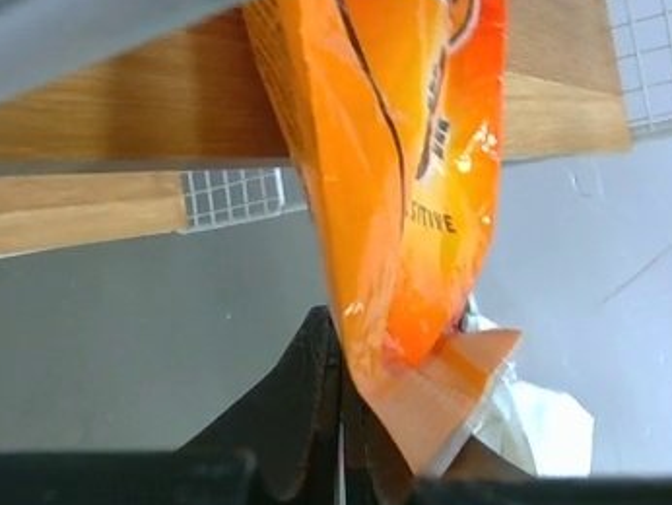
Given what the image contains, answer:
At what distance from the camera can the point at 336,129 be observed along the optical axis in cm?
9.6

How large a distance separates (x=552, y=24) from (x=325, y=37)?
16.4 centimetres

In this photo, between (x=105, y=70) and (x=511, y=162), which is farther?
(x=511, y=162)

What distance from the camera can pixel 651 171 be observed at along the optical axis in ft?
2.25

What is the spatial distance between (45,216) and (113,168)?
28.2cm

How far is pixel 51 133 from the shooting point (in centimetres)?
8.3

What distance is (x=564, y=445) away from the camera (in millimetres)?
645

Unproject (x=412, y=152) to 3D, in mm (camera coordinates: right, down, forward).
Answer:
(11, -14, 109)

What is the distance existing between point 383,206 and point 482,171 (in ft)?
0.10

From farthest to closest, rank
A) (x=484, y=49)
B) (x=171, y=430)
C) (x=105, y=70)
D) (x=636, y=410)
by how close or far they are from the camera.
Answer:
1. (x=636, y=410)
2. (x=171, y=430)
3. (x=484, y=49)
4. (x=105, y=70)

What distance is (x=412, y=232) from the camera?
11.2cm

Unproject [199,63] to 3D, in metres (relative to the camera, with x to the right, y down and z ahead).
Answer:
(-0.019, -0.026, 0.102)

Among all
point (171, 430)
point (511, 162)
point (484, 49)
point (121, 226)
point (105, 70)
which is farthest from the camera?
point (171, 430)

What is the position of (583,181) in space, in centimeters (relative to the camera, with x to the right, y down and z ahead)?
(23.5, -6.8, 71.8)

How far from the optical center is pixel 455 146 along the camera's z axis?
11.9 centimetres

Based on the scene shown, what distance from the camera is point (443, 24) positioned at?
117mm

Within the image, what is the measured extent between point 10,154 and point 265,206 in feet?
1.05

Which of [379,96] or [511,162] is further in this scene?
[511,162]

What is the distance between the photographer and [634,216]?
27.55 inches

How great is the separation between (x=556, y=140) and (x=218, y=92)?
145 millimetres

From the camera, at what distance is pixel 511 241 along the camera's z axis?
0.76 metres

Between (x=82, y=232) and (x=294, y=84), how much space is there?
30.1cm

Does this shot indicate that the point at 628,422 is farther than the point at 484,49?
Yes
